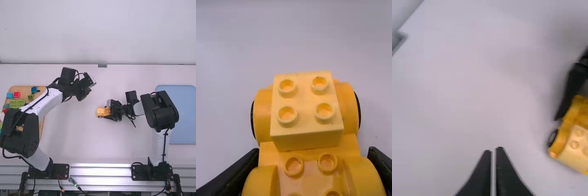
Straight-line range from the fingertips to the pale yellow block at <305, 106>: 3.7 cm.
